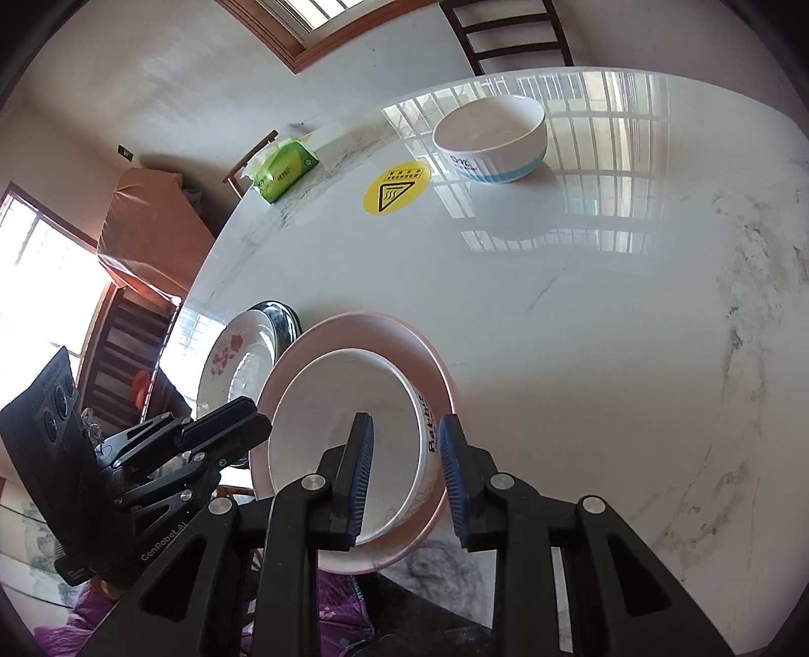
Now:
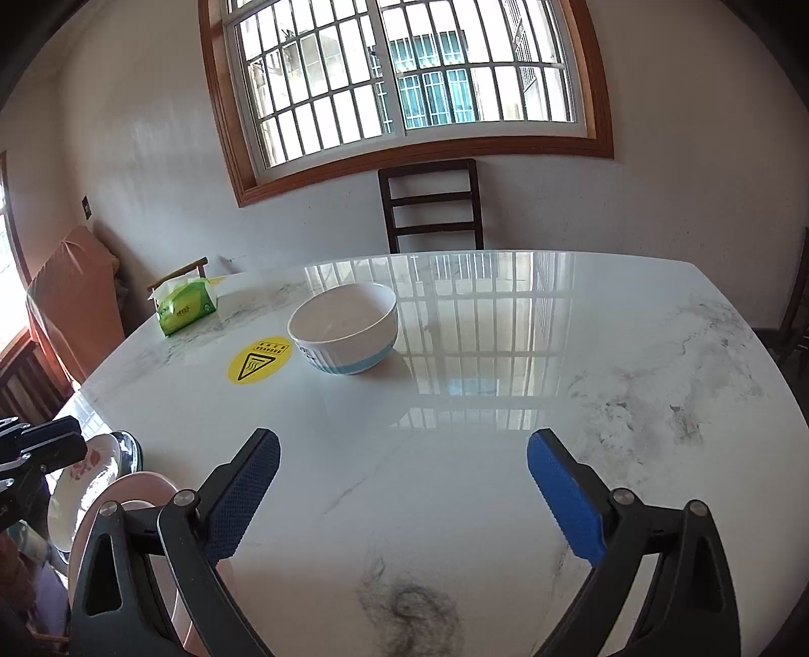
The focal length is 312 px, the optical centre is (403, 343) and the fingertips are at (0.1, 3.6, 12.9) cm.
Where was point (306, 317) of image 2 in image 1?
[450, 130]
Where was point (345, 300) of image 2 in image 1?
[485, 112]
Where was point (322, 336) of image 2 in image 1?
[476, 146]
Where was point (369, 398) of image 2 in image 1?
[529, 203]
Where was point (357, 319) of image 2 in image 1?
[499, 130]
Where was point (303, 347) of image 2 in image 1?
[460, 159]
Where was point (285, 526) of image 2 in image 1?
[489, 337]
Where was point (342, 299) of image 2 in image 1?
[482, 111]
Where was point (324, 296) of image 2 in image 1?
[462, 110]
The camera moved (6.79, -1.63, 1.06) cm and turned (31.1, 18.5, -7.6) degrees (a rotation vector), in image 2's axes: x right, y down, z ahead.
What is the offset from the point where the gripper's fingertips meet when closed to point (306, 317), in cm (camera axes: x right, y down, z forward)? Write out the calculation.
Match in image 1: (450, 130)
Lens distortion: too large to triangulate
Depth ≈ 33.0 cm
Right of the camera ≈ -10.7 cm
Down from the camera ≈ -2.9 cm
Offset = (right, down, depth) − fingertips = (-10.7, -2.9, 33.0) − (0.1, 3.6, 12.9) = (-10.8, -6.5, 20.1) cm
Would closing now pinch that exact spot? no
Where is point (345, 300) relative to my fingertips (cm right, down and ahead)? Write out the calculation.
Match in image 1: (485, 112)
Lens distortion: too large to triangulate
Depth ≈ 35.2 cm
Right of the camera ≈ -6.7 cm
Down from the camera ≈ -4.9 cm
Offset = (right, down, depth) − fingertips = (-6.7, -4.9, 35.2) − (0.1, 3.6, 12.9) = (-6.8, -8.5, 22.3) cm
Would closing now pinch that exact spot? no
